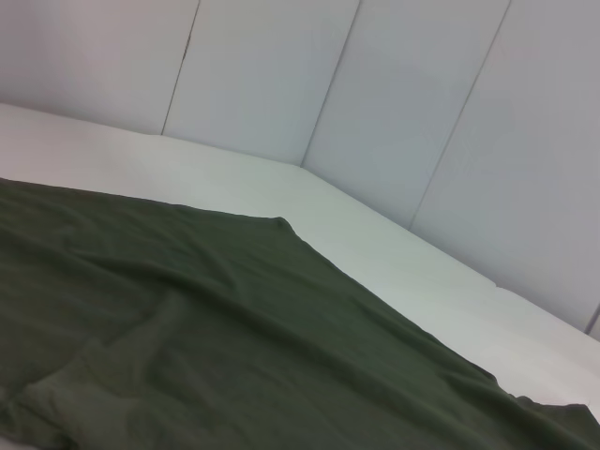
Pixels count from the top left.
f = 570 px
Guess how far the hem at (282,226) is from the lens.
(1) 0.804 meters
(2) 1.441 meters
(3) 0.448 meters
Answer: (1) 0.804 meters
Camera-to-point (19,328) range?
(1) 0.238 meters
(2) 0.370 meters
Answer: (2) 0.370 meters
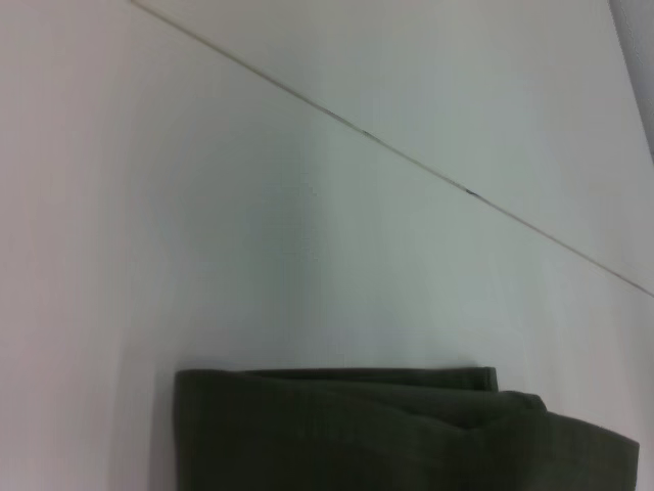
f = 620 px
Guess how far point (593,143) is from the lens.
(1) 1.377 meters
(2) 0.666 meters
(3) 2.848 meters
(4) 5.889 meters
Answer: (2) 0.666 meters
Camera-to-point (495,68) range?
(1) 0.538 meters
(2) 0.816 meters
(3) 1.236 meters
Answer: (1) 0.538 meters
